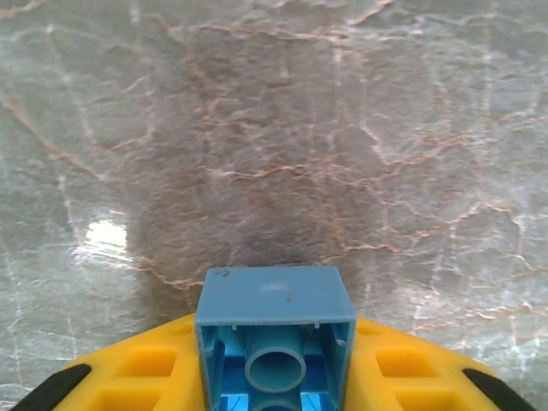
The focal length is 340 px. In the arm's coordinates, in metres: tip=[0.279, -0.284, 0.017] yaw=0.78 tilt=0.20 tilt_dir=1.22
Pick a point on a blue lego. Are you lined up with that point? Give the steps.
Blue lego: at (275, 327)
Where the gripper would land: (274, 330)
Gap right in the picture ≈ -0.003 m
Gap up in the picture ≈ 0.017 m
Picture right, in the arm's axes = (cos(yaw), sin(yaw)) = (cos(0.78), sin(0.78)) = (0.711, 0.703)
Picture up, in the arm's axes = (-sin(yaw), cos(yaw)) = (-0.703, 0.711)
Move = gap right · picture right + gap up · picture up = -0.003 · (0.711, 0.703) + 0.017 · (-0.703, 0.711) = (-0.014, 0.010) m
Target = tip + move = (0.279, -0.284) + (-0.014, 0.010) = (0.265, -0.274) m
Distance to move = √((-0.014)² + 0.010²) = 0.017 m
Lined up (within 0.02 m)? 0.017 < 0.02, so yes
